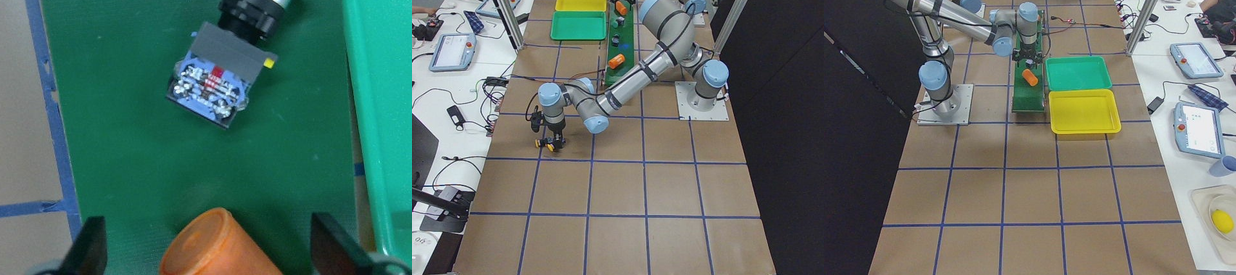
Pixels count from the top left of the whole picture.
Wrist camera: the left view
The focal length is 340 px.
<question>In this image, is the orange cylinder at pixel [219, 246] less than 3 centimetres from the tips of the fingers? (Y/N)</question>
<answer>Y</answer>
